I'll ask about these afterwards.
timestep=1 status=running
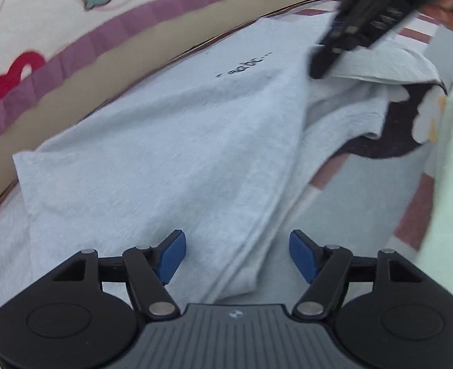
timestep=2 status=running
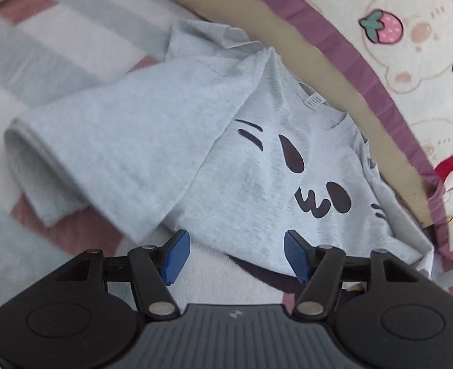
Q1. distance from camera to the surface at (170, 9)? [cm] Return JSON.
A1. {"answer_cm": 29.3}

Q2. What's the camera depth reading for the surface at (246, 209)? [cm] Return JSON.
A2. {"answer_cm": 17.9}

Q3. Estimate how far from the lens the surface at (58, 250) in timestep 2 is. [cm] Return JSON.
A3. {"answer_cm": 10.7}

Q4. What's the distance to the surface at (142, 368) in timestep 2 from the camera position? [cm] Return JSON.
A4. {"answer_cm": 4.2}

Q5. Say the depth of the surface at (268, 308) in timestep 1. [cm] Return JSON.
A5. {"answer_cm": 6.1}

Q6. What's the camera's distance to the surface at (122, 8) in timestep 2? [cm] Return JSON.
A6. {"answer_cm": 23.0}

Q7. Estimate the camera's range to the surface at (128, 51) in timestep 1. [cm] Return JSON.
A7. {"answer_cm": 38.1}

